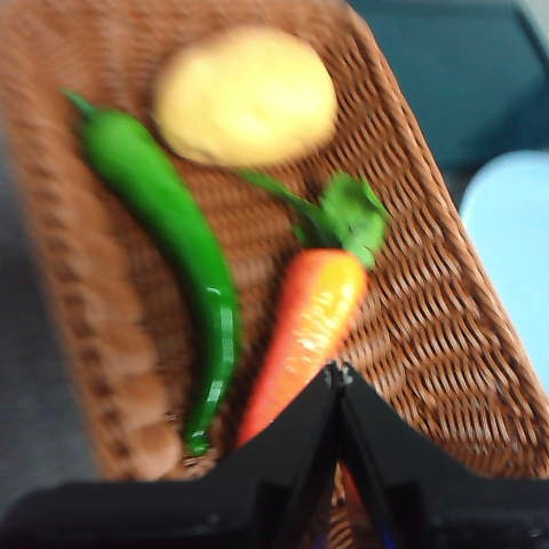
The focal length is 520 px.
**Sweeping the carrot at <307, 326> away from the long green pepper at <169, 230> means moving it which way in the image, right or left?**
Right

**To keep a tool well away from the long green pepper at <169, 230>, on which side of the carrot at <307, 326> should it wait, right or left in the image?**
Right

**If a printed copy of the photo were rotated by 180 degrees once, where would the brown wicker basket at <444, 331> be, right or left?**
Left

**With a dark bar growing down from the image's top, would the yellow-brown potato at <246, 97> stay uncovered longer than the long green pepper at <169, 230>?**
No

